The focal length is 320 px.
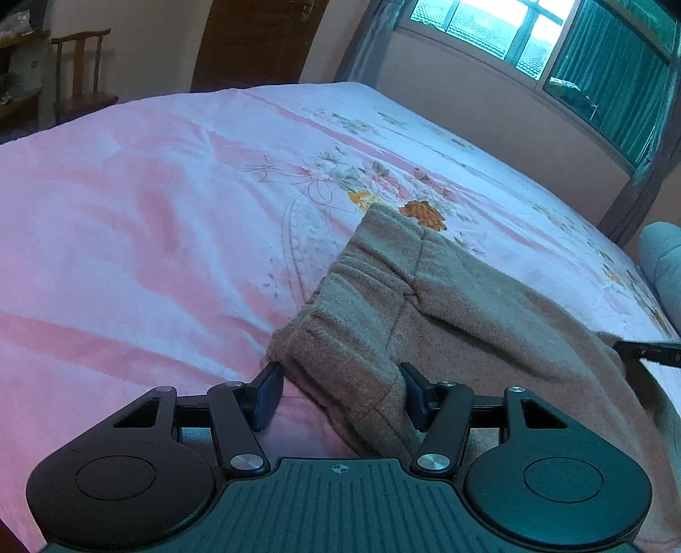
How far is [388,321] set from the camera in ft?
0.50

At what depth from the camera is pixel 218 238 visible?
0.18 m

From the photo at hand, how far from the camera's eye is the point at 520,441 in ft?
0.21

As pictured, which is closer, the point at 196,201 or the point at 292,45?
the point at 196,201

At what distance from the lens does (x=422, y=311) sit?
168 mm

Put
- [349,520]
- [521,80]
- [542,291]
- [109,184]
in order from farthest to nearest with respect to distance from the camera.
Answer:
[521,80] → [542,291] → [109,184] → [349,520]

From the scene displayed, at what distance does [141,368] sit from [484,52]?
179.4 centimetres

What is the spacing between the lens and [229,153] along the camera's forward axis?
0.911ft

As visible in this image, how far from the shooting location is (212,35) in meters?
1.41

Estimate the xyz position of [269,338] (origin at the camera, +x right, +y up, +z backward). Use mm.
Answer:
(-34, -21, -150)

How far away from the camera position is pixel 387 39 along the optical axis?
3.978ft

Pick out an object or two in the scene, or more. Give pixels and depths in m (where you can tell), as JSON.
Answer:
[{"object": "wooden chair", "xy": [81, 72]}, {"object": "pale pillow", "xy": [660, 264]}, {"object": "pink flowered bedspread", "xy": [149, 221], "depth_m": 0.172}]

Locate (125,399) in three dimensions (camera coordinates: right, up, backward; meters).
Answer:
(-0.084, -0.041, -0.099)

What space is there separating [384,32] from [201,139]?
147.3 centimetres

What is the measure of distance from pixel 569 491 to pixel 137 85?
2299mm

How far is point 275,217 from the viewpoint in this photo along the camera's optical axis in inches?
8.84

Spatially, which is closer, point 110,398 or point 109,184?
point 110,398

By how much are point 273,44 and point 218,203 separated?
183.8 cm
